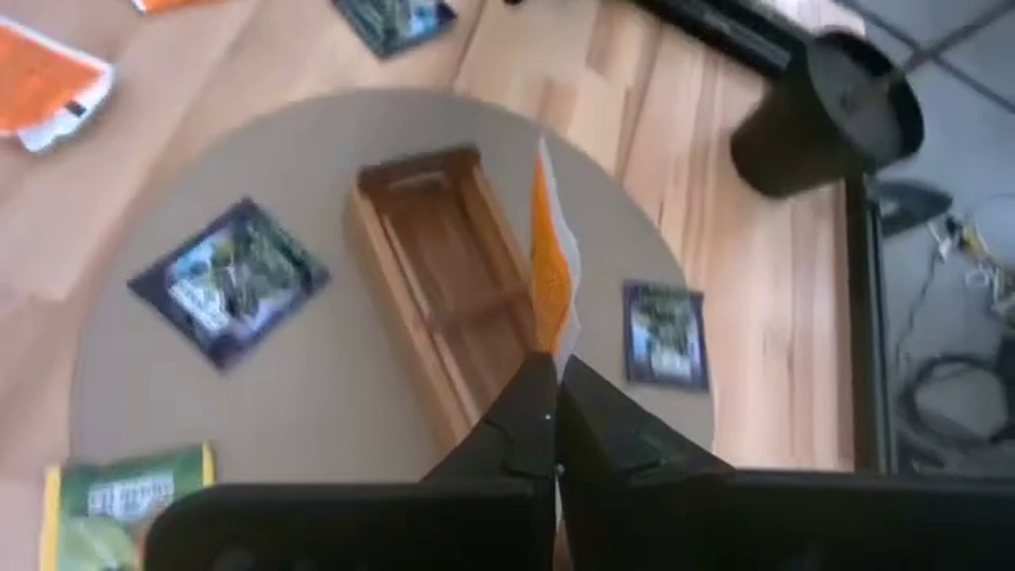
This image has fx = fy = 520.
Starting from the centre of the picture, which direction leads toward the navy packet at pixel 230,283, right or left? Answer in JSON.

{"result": "left"}

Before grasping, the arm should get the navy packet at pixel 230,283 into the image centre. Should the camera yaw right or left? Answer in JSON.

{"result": "left"}

